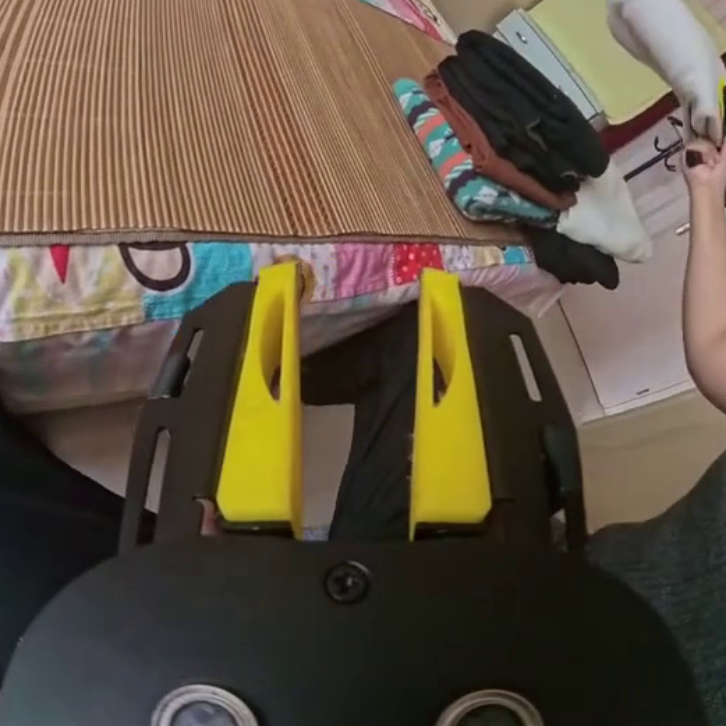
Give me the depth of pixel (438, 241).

I'd estimate 0.635 m.

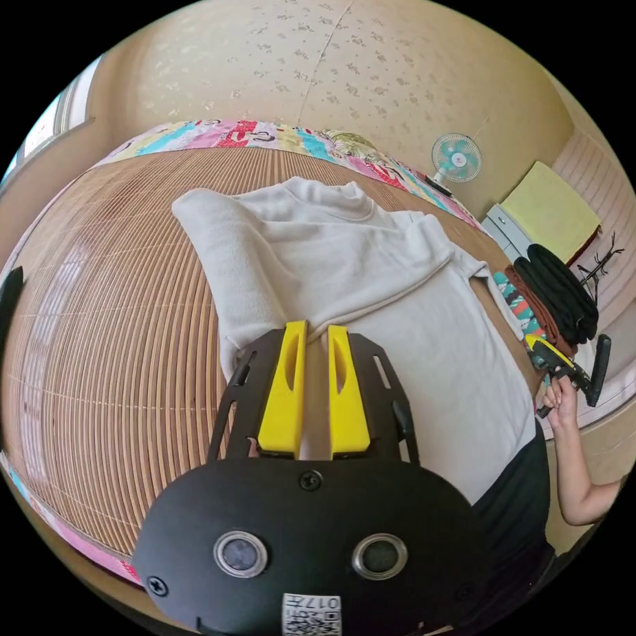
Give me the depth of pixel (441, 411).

I'd estimate 0.189 m.

